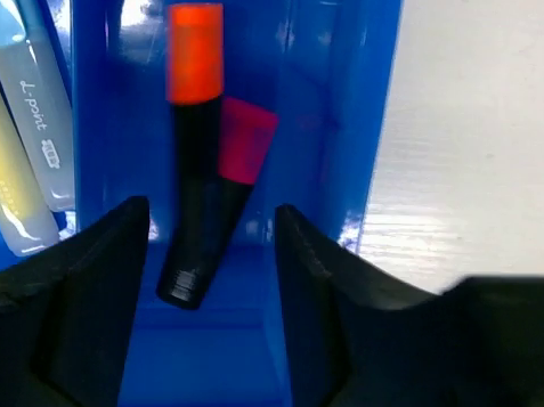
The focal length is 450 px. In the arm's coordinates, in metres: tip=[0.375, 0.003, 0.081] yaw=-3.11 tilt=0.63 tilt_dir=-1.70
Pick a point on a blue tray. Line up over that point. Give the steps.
Blue tray: pixel (387, 53)
Going straight down, the gripper lands at: (198, 159)
Offset right in the image ≈ 0.049 m
Offset up in the image ≈ 0.051 m
Image right, in the arm's axes = (cos(yaw), sin(yaw)) = (cos(-3.11), sin(-3.11)) = (-1.000, -0.032)
Image up, in the arm's axes = (-sin(yaw), cos(yaw)) = (0.032, -1.000)
Move = offset right × image right + offset up × image up = 0.049 × (-1.000, -0.032) + 0.051 × (0.032, -1.000) = (-0.047, -0.053) m
Goal = tip + move = (0.375, 0.003) + (-0.047, -0.053) = (0.328, -0.050) m
Distance to move = √((-0.047)² + (-0.053)²) = 0.071 m
Lined up before the move (within 0.02 m)? 0.071 ≥ 0.02, so no
